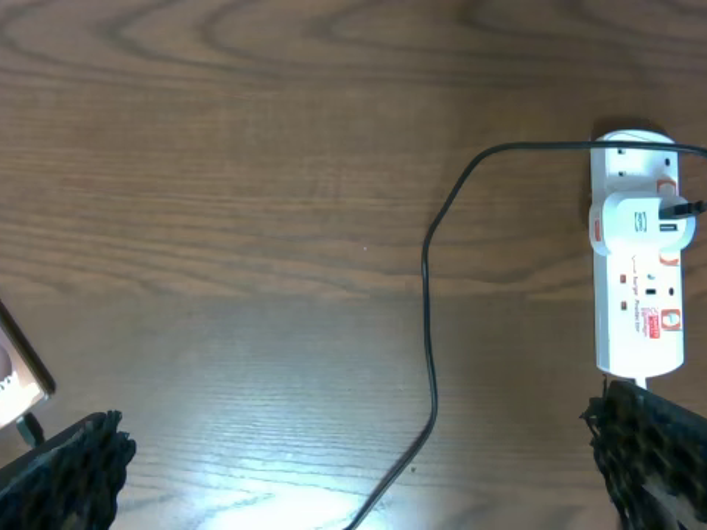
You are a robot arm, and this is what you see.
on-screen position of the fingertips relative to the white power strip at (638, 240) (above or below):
below
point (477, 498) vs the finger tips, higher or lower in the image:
lower
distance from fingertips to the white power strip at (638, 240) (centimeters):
35.7
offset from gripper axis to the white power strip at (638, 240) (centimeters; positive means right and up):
22.6, -6.5
